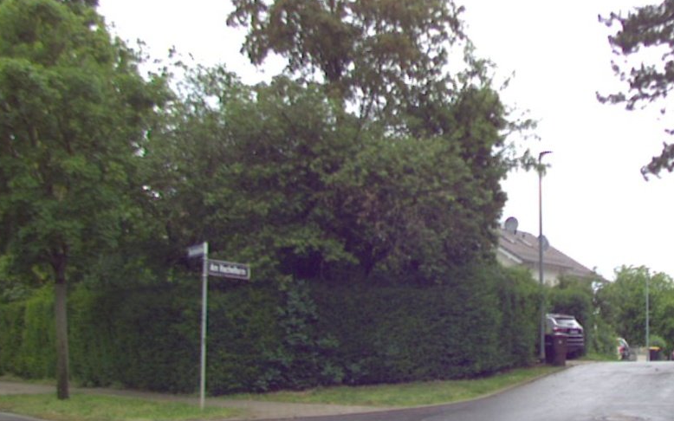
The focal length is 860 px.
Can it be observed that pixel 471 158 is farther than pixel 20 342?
No

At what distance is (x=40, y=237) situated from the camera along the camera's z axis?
56.2ft

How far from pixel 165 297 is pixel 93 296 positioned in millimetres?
4602

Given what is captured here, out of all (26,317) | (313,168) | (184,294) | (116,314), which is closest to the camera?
(313,168)

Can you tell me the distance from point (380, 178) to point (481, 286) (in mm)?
3750

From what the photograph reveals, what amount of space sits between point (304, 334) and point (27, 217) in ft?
18.8

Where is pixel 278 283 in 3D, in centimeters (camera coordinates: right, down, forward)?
(-120, 151, 1852)

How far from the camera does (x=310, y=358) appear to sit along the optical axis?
60.8 feet

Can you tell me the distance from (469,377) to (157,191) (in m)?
8.28

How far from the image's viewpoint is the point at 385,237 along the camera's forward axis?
2020 cm

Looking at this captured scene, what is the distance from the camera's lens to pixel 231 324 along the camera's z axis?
59.7 ft

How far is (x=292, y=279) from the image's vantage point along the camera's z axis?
1986 cm

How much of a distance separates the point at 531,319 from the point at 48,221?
1275cm

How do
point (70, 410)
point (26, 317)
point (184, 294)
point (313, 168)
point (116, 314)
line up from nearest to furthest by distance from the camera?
point (70, 410)
point (313, 168)
point (184, 294)
point (116, 314)
point (26, 317)

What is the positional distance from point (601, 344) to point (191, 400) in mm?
22919

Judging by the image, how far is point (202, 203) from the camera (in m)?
19.4

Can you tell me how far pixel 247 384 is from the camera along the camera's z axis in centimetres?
1816

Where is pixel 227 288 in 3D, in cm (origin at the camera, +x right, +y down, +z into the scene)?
(-231, 165, 1881)

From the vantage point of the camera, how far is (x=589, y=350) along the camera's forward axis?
31.3m

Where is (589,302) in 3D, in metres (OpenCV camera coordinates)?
(9.67, 3.36, 32.10)

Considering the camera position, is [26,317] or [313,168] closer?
[313,168]

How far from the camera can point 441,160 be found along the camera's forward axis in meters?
18.9

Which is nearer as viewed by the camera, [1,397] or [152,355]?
[152,355]
